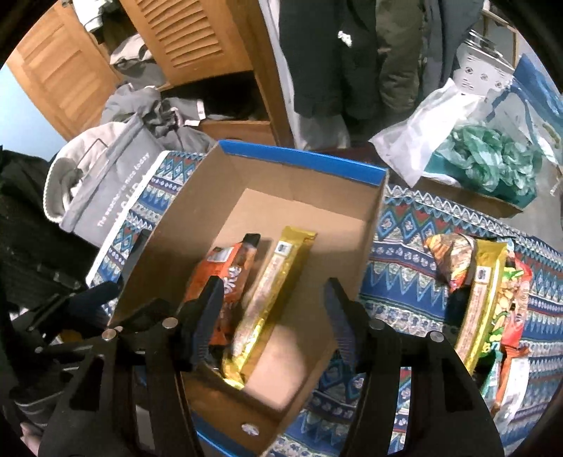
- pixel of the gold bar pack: (x=271, y=285)
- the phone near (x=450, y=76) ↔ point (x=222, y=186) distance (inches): no phone visible
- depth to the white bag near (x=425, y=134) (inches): 12.1
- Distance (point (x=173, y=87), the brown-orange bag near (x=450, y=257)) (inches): 38.6
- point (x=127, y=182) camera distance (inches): 17.7
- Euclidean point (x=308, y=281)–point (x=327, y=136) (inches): 21.8
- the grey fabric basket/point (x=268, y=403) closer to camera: point (x=268, y=403)
